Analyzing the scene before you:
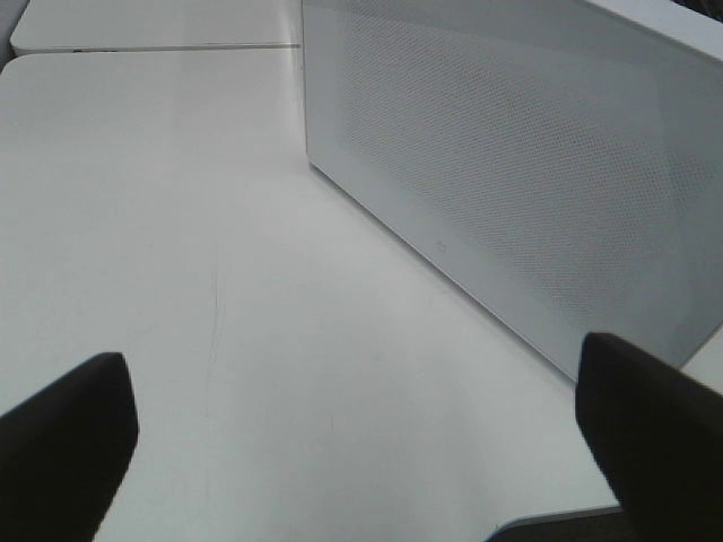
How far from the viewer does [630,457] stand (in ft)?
0.338

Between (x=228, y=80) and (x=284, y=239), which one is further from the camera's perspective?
(x=228, y=80)

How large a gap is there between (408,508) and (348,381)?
0.094 m

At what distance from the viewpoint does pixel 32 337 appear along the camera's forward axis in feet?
1.373

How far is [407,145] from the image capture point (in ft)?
1.350

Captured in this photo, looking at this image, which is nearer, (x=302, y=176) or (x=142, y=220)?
(x=142, y=220)

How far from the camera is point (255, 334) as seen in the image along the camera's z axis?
16.78 inches

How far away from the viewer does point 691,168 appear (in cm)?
25.7

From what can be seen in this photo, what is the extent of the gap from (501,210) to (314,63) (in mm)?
201

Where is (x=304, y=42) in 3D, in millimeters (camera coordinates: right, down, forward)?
(-44, -165, 452)

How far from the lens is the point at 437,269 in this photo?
1.560 feet

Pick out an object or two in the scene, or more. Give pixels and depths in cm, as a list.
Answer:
- white table [171,226]: 49.7 cm

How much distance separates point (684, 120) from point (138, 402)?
0.365m

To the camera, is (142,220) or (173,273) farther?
(142,220)

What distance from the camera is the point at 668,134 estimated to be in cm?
25.7

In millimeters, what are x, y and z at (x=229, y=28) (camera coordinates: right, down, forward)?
(-169, -284, 732)

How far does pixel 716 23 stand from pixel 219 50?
579 mm

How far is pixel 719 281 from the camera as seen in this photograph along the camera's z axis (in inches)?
10.76
